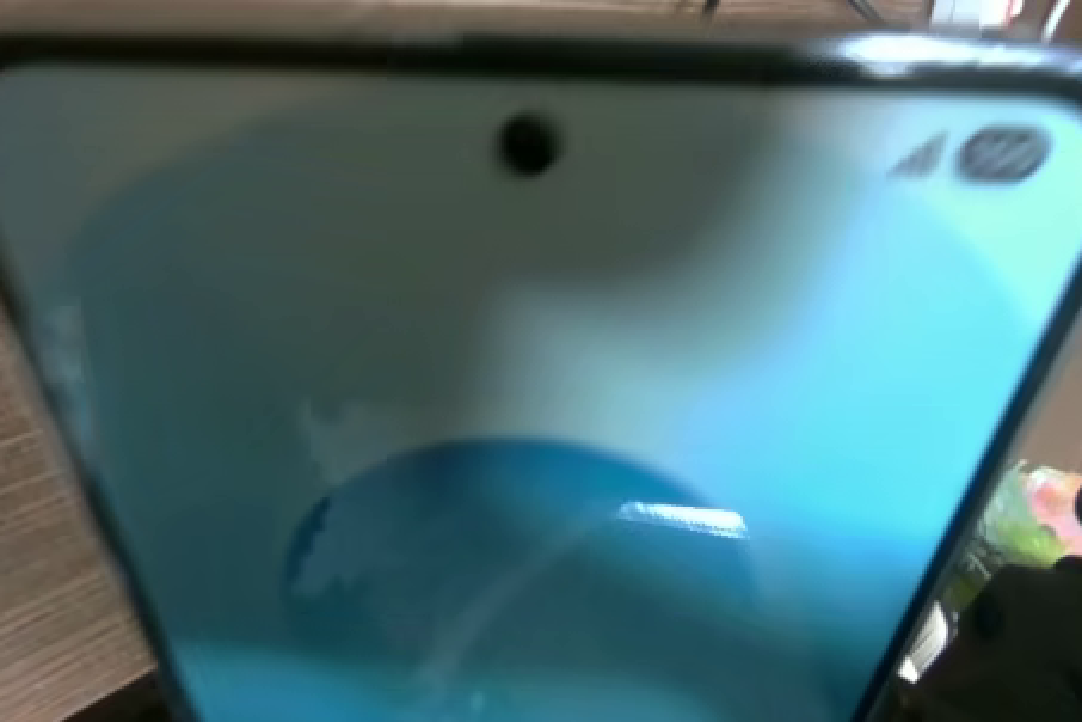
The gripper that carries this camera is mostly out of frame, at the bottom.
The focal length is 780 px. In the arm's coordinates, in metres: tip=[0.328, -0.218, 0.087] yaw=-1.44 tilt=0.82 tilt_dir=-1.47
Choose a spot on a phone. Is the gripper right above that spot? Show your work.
Phone: at (543, 326)
Where the gripper would land: (169, 437)
Gap right in the picture ≈ -0.015 m (measured in the arm's xy plane; from this camera angle, the point appears right of the landing spot)
Gap up in the picture ≈ 0.056 m
Picture right, in the arm's axes = (cos(yaw), sin(yaw)) = (cos(-1.44), sin(-1.44)) = (0.130, -0.991)
Picture up, in the arm's axes = (-sin(yaw), cos(yaw)) = (0.991, 0.130)
Move = gap right × picture right + gap up × picture up = -0.015 × (0.130, -0.991) + 0.056 × (0.991, 0.130) = (0.054, 0.022) m
Goal = tip + move = (0.328, -0.218) + (0.054, 0.022) = (0.382, -0.196) m
Distance to move = √(0.054² + 0.022²) = 0.058 m
Lined up (within 0.02 m)? 0.058 ≥ 0.02, so no
